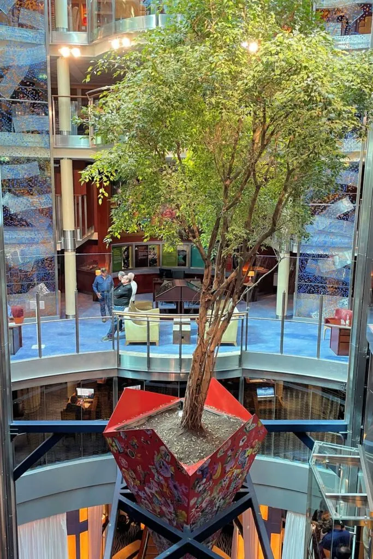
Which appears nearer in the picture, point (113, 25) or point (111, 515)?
point (111, 515)

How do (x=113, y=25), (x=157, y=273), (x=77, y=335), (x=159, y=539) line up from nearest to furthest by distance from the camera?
1. (x=159, y=539)
2. (x=77, y=335)
3. (x=113, y=25)
4. (x=157, y=273)

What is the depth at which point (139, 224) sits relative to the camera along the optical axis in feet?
19.2

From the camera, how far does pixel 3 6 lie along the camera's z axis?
8742mm

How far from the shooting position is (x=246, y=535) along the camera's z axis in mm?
9227

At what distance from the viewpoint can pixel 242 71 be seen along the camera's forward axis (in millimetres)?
4660

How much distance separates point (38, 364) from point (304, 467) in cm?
402

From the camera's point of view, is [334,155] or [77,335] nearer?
[334,155]

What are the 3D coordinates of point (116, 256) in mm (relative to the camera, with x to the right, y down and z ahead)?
(-1878, -619, 15133)

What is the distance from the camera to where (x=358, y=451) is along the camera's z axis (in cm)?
570

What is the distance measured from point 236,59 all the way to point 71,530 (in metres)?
7.39

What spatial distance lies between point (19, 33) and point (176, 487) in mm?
8121

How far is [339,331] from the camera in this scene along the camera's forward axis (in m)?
7.89

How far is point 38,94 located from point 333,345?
22.0 feet

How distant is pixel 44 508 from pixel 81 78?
10.4 metres

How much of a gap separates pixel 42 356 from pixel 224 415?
2.98 meters

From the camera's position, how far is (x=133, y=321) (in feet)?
26.5

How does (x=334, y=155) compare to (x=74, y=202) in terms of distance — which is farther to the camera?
(x=74, y=202)

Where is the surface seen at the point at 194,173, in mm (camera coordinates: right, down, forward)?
(73, -1020, 5453)

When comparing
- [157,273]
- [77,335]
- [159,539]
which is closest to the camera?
[159,539]

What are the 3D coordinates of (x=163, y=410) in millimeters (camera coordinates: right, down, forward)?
(-251, 1430, 6207)

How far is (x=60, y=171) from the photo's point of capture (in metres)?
13.4

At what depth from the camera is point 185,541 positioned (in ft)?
15.9
